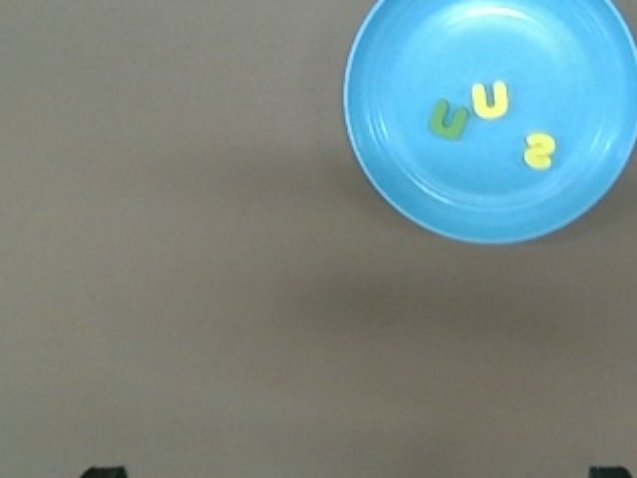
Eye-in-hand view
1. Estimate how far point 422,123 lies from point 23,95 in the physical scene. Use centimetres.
about 29.2 centimeters
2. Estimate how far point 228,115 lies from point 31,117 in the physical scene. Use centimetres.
about 14.8 centimeters
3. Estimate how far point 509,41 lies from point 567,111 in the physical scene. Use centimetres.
about 6.2 centimeters
